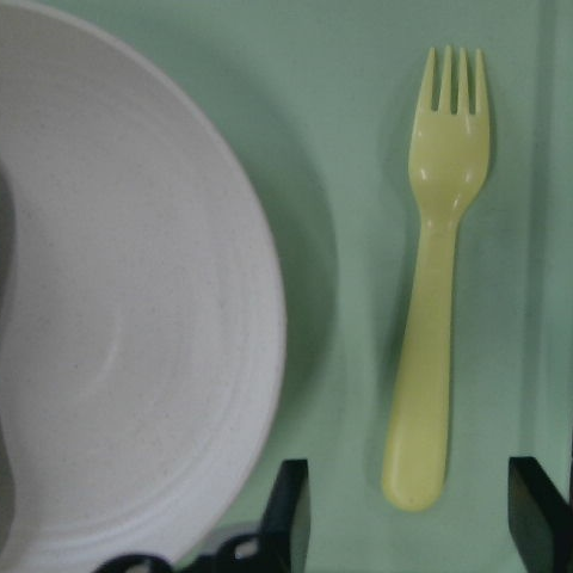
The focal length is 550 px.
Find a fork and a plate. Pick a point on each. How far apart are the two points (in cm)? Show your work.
Fork: pixel (450, 146), depth ≈ 18.0 cm
Plate: pixel (134, 299), depth ≈ 19.4 cm
Offset across the image ≈ 12.0 cm
Depth offset = 19.4 − 18.0 = 1.4 cm
Total distance = √(offset across the image² + depth offset²) = √(12.0² + 1.4²) = 12.1 cm
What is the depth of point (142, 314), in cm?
19.5
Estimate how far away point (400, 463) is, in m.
0.20
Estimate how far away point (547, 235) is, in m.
0.19
